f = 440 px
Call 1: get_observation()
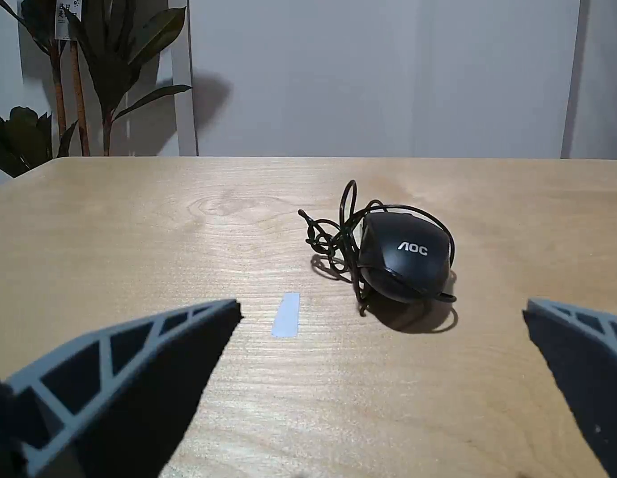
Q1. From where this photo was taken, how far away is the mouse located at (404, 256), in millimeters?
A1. Approximately 235 mm.

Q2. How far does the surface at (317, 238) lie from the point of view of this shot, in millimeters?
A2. Approximately 327 mm.

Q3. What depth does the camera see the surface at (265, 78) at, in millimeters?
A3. Approximately 1489 mm.

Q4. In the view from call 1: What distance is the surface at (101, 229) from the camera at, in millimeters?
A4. Approximately 388 mm.

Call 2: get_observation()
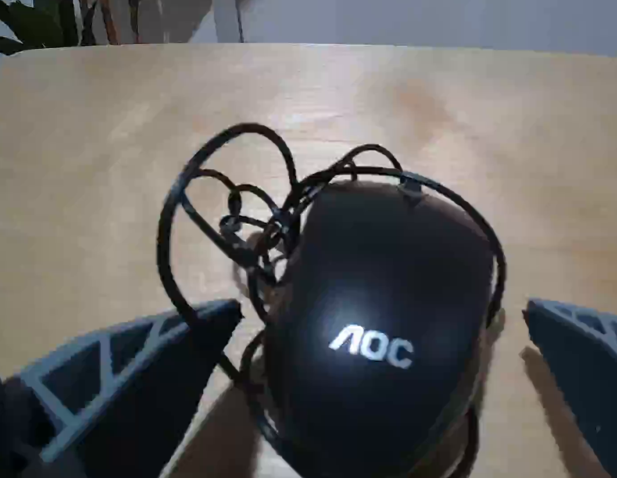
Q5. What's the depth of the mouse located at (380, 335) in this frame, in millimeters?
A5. Approximately 93 mm.

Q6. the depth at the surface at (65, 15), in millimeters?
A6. Approximately 1048 mm.

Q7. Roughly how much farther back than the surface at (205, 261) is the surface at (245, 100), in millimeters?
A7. Approximately 118 mm.

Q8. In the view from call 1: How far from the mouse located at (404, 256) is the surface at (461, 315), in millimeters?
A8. Approximately 54 mm.

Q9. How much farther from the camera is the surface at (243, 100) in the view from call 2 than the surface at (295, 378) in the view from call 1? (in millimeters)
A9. 83 mm.

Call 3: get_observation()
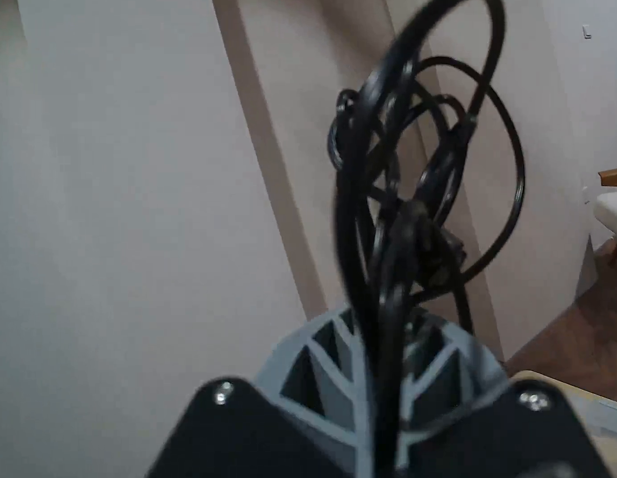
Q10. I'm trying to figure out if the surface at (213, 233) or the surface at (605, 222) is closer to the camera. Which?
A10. The surface at (213, 233).

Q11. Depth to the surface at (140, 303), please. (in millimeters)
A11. Approximately 1190 mm.

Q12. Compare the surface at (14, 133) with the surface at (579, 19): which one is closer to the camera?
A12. The surface at (14, 133).

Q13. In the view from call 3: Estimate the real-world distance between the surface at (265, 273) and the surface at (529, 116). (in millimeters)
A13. Approximately 1419 mm.

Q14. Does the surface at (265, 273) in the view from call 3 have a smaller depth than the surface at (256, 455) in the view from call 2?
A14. No.

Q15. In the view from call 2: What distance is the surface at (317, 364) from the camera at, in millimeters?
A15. Approximately 94 mm.

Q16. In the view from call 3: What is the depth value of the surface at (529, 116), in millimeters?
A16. Approximately 1834 mm.

